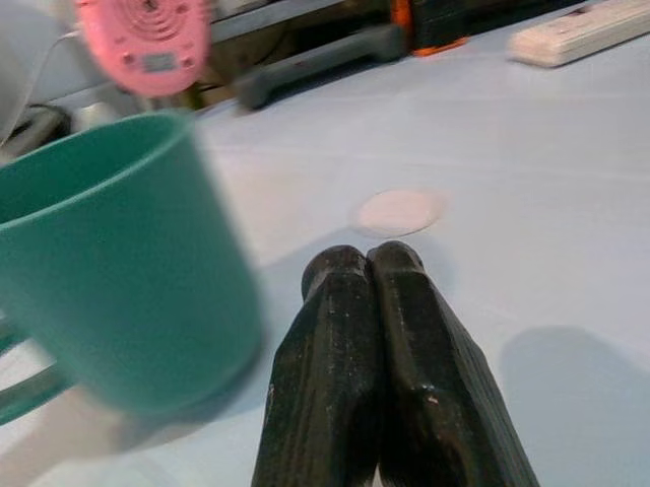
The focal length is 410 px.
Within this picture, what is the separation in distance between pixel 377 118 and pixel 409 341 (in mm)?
311

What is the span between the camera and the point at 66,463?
15.3cm

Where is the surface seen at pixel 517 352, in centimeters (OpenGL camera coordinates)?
(6.7, -4.0, -14.2)

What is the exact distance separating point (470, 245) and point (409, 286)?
0.130 metres

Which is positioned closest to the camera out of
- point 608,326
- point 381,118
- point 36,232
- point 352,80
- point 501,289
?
point 36,232

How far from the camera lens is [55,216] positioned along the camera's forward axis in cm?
9.5

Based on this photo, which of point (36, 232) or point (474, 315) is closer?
point (36, 232)

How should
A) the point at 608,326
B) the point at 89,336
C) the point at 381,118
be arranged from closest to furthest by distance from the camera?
the point at 89,336 → the point at 608,326 → the point at 381,118

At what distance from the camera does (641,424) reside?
4.50 inches

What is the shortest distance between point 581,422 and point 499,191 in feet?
0.425

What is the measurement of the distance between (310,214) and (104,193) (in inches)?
6.21

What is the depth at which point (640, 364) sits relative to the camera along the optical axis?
128 mm

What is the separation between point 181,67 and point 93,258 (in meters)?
0.407

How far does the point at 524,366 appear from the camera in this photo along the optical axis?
137mm

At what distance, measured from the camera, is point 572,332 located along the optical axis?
0.466 ft

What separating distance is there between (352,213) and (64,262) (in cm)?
16.1

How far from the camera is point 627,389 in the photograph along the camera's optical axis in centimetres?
12.3

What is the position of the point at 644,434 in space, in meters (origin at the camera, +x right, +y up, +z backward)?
(0.088, -0.055, -0.112)

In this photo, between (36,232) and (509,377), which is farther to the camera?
(509,377)

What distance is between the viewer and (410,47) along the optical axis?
46.0 cm

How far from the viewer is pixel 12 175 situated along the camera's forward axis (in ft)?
0.475

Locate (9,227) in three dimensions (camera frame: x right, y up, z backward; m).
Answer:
(-0.072, 0.002, -0.094)
